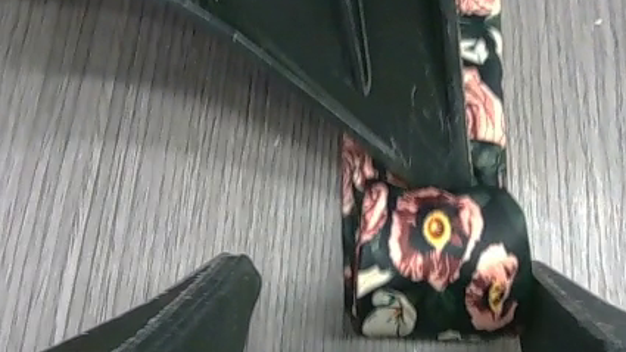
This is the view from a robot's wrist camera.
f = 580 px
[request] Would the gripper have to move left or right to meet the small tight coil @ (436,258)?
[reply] Pretty sure it's right.
